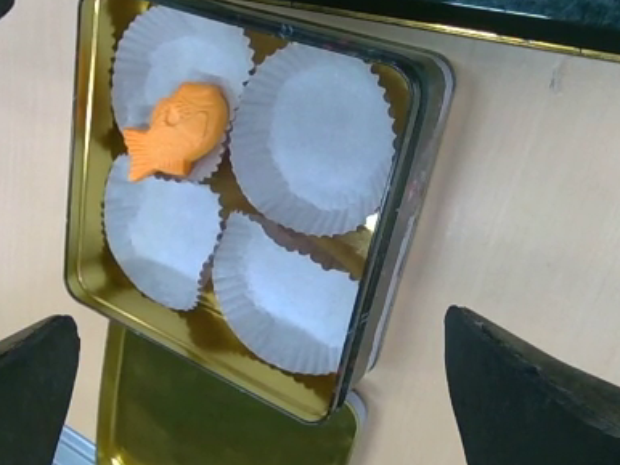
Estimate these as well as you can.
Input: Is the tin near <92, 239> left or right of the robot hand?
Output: left
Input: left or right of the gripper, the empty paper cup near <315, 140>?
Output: right
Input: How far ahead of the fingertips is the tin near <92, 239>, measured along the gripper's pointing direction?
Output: 153 mm
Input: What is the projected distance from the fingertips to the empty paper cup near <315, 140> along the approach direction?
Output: 152 mm
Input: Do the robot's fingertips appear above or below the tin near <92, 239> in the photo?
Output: below
